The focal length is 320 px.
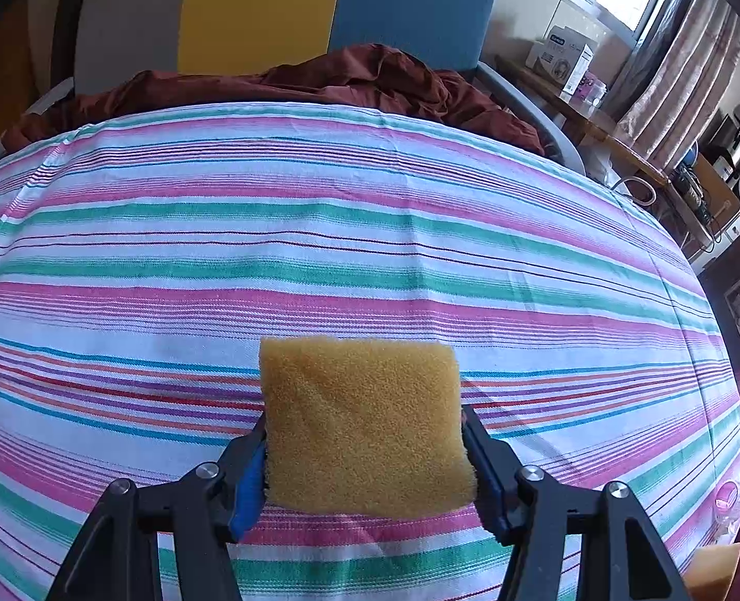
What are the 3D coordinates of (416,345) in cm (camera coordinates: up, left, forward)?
(-1.4, -1.5, 9.9)

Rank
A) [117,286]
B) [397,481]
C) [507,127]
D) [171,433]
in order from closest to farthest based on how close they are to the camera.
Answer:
[397,481]
[171,433]
[117,286]
[507,127]

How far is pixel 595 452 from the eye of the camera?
0.129 meters

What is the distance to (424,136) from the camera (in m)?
0.260

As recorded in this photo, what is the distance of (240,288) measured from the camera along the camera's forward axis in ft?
0.459

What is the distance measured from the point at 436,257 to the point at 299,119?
0.173 m

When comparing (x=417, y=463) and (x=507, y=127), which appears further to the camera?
(x=507, y=127)

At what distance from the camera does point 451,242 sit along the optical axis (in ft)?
0.618

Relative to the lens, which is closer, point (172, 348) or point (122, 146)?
point (172, 348)

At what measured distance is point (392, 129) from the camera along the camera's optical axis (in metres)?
0.255

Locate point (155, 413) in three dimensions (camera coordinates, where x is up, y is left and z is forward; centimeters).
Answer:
(-4.4, 8.7, 10.1)

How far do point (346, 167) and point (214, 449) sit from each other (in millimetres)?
187

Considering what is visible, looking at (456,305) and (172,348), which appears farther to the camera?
(456,305)

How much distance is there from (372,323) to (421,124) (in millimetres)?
229

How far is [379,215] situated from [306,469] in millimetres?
148

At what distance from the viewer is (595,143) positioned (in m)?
0.662

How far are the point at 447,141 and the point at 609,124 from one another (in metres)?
0.917

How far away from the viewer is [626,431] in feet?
0.458

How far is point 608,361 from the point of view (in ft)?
0.550

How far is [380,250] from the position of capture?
172 mm

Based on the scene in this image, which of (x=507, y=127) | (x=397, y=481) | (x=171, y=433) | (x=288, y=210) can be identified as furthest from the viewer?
(x=507, y=127)

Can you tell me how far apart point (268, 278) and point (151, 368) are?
69mm

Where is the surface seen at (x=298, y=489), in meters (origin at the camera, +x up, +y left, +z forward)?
(-0.053, 0.020, 0.077)
